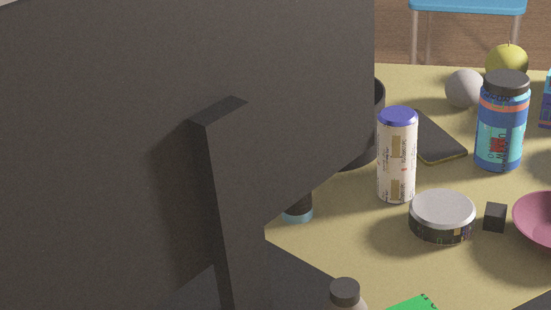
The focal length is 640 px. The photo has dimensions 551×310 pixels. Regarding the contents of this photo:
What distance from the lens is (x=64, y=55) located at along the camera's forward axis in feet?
1.552

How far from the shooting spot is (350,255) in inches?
32.39

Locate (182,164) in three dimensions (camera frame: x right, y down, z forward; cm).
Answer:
(-8.7, 0.9, 59.9)

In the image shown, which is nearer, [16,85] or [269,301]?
[16,85]

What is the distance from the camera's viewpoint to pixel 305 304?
0.746 metres

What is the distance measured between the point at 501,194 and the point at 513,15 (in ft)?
5.577

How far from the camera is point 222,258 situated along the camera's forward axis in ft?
2.155

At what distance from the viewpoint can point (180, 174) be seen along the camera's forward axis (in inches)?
23.68

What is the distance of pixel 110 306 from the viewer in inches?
23.26

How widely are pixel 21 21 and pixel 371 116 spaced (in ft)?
1.587

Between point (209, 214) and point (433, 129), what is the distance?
0.530 meters

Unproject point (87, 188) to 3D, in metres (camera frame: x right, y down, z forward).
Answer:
(-0.154, 0.027, 0.528)

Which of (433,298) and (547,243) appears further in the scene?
(547,243)

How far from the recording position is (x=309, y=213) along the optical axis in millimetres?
884

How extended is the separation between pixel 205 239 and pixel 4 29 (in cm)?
30.4

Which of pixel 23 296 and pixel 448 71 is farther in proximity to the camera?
pixel 448 71

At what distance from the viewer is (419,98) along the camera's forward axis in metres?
1.152
